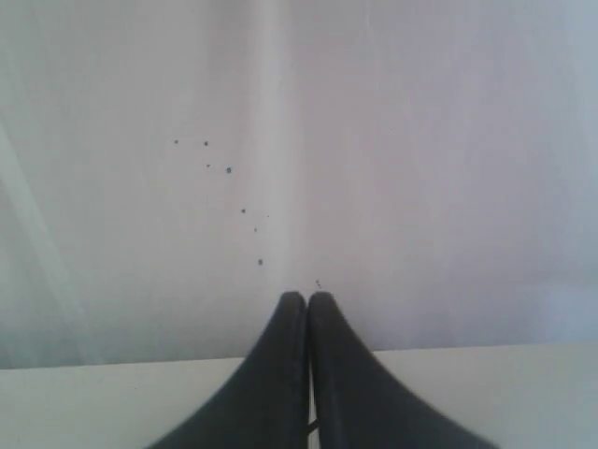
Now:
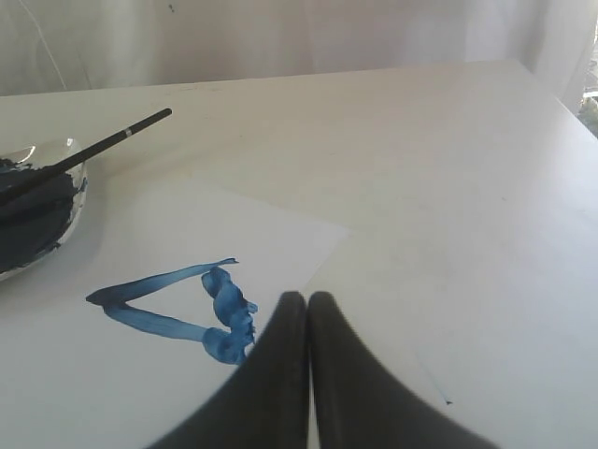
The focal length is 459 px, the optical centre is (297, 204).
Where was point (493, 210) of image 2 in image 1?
out of view
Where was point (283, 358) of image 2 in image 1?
on the gripper
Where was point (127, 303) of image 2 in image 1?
out of view
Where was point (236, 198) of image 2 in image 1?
out of view
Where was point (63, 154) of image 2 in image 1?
out of view
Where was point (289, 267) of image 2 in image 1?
out of view
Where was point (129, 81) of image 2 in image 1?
hidden
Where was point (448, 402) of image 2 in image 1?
out of view
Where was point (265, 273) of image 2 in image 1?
out of view
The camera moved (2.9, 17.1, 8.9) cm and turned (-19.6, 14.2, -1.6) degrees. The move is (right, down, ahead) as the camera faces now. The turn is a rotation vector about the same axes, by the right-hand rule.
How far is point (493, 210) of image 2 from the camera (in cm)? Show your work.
In image 1: out of view, so can't triangulate
Depth by eye ≈ 40.3 cm
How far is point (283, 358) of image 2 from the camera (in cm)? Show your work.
In image 1: it moves with the camera, so can't triangulate
Depth by eye ≈ 8.4 cm
